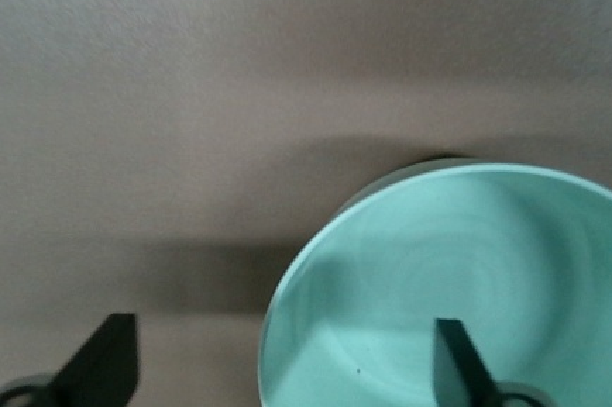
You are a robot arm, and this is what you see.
From the fingertips, the distance to the mint-green bowl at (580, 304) comes to 3.9 inches.
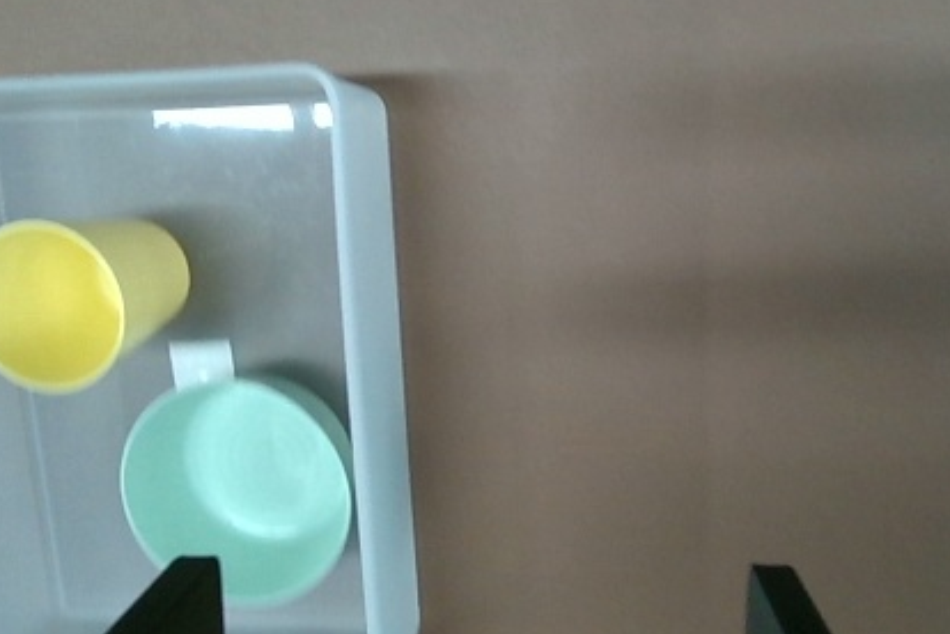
From the fingertips, the distance to the yellow cup comes to 14.3 inches.
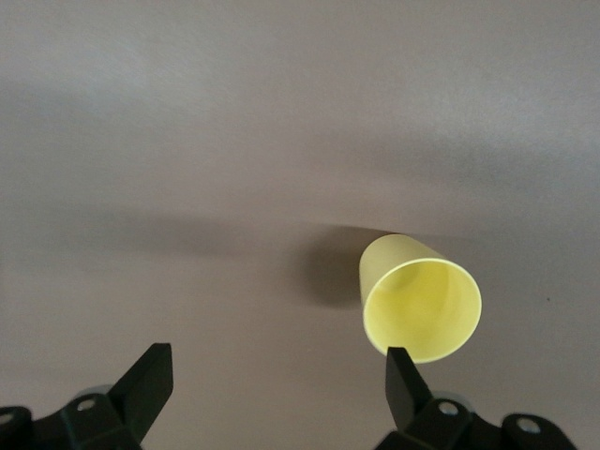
From the fingertips, the distance to the yellow cup comes to 6.4 inches.
